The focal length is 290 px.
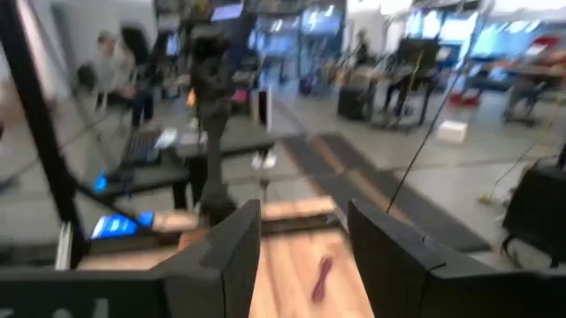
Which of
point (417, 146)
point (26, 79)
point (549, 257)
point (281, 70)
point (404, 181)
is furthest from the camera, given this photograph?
point (281, 70)

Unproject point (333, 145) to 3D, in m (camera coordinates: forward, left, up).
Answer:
(4.059, -0.757, 0.229)

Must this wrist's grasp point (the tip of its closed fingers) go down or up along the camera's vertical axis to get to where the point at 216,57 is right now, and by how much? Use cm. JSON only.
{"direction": "up", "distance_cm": 20.5}

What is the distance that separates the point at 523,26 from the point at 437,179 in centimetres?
364.5

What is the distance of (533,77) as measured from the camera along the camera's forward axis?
4.742 metres

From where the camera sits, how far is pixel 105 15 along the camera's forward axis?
422.7cm

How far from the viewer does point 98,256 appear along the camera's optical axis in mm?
750

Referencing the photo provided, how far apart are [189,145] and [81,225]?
19.49 inches

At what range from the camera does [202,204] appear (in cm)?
75.4

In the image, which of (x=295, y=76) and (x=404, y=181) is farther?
(x=295, y=76)

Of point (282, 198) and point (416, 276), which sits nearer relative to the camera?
point (416, 276)

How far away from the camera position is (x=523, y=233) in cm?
212.3

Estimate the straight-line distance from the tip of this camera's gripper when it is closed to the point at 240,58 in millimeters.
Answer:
486

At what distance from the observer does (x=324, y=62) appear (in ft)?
18.268

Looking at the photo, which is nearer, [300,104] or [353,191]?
[353,191]

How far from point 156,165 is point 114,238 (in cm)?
38.2

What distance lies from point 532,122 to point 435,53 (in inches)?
99.11

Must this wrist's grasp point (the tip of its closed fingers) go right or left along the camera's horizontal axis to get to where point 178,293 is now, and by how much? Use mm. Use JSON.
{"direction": "left", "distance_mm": 24}

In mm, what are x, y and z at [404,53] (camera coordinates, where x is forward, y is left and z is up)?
(4363, -1903, 1655)

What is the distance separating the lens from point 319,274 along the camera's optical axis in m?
0.719

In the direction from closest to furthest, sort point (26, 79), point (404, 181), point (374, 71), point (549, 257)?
1. point (26, 79)
2. point (549, 257)
3. point (404, 181)
4. point (374, 71)

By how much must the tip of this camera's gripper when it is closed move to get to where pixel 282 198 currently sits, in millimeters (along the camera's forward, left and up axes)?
(2554, -11, -323)

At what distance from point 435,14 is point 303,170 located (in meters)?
3.887

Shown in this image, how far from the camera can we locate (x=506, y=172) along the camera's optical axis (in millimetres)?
3333

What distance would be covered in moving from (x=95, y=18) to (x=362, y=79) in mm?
4399

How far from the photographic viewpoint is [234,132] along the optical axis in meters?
1.315

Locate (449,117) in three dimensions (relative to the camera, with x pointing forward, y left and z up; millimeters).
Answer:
(5332, -3172, 833)
